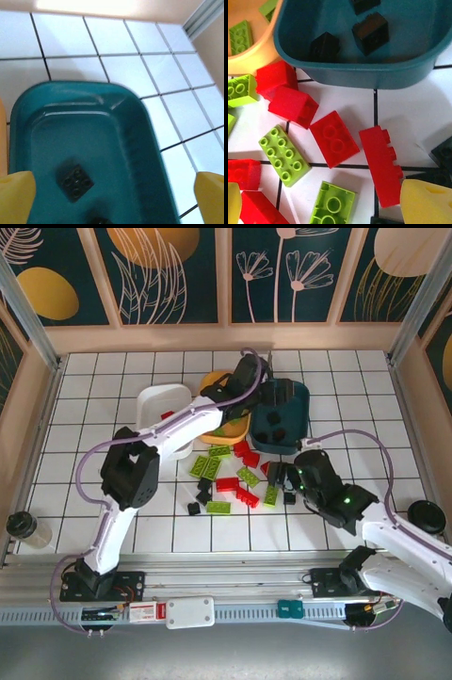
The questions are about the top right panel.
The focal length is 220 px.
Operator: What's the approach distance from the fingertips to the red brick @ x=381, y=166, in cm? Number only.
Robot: 7.0
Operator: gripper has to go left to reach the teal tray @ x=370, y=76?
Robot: no
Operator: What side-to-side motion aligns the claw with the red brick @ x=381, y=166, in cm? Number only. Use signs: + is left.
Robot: -5.2
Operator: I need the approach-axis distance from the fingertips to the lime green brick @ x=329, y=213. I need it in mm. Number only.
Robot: 64
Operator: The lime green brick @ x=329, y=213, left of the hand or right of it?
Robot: right
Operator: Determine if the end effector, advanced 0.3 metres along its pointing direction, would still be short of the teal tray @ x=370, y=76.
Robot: no
